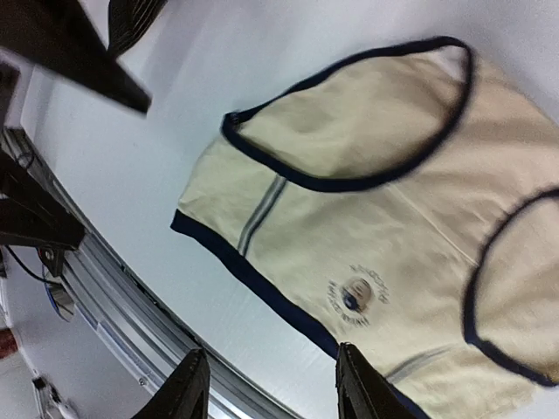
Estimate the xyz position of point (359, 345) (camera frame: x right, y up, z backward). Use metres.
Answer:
(0.059, -0.093, -0.187)

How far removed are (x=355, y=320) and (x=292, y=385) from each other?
8.2 centimetres

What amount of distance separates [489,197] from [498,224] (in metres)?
0.017

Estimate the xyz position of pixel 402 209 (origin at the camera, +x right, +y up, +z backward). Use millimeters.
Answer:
(76, 0, -166)

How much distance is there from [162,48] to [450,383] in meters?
0.351

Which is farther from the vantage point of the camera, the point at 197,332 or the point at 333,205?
the point at 197,332

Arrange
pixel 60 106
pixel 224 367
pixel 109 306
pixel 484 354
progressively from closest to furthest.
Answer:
pixel 484 354
pixel 224 367
pixel 109 306
pixel 60 106

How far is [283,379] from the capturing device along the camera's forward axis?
0.707 ft

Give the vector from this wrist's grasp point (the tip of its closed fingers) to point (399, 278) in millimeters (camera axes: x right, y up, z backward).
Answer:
(79, 10, -78)

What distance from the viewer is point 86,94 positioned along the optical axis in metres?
0.278

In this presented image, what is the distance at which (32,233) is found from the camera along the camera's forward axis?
109mm

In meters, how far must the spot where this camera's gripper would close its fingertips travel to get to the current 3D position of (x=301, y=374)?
0.139

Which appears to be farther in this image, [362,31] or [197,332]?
[197,332]

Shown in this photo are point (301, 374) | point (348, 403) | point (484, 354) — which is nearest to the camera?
point (348, 403)

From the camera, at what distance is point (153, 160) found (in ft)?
0.791

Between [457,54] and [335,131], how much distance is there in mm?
92

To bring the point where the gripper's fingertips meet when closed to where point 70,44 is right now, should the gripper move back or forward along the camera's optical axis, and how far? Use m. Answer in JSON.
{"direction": "back", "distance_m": 0.021}

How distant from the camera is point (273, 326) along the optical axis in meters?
0.212

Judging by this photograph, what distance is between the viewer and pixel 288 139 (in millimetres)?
190

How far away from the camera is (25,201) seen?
0.390 feet

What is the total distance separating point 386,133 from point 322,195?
0.055 metres

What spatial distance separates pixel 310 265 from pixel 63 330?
403 millimetres

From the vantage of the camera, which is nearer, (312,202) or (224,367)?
(312,202)

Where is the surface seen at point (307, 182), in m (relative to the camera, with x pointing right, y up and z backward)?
(0.022, 0.017, -0.187)

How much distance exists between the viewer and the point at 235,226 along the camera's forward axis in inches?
8.43

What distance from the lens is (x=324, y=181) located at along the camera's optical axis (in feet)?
0.599

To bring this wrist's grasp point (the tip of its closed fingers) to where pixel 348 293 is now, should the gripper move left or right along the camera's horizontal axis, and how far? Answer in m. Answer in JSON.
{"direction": "right", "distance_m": 0.049}
